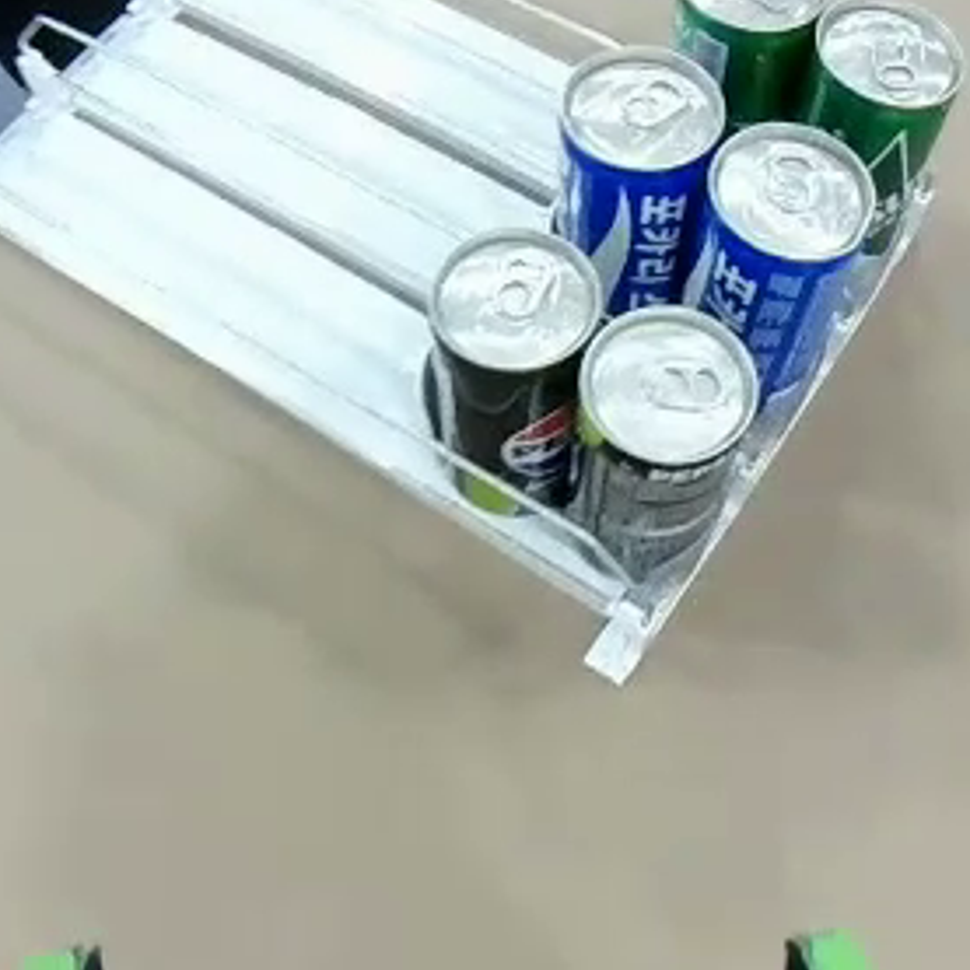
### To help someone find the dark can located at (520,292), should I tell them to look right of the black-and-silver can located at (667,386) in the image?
no

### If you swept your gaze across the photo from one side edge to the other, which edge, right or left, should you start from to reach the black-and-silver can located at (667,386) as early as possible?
right

